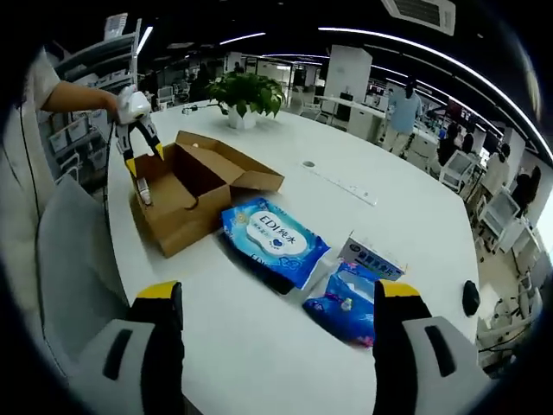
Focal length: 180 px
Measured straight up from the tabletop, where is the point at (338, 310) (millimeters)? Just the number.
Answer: 43
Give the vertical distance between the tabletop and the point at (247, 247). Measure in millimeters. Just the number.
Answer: 39
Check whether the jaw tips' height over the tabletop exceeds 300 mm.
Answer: no
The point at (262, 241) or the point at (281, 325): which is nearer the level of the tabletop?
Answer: point at (281, 325)
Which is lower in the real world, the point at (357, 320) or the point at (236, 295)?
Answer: point at (236, 295)
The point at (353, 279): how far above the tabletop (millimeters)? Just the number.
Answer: 60
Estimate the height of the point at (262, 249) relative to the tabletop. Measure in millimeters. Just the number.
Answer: 41
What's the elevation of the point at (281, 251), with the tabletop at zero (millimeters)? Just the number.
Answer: 40
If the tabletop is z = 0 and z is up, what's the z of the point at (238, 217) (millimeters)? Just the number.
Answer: 42
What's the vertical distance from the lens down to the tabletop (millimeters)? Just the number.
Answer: 267
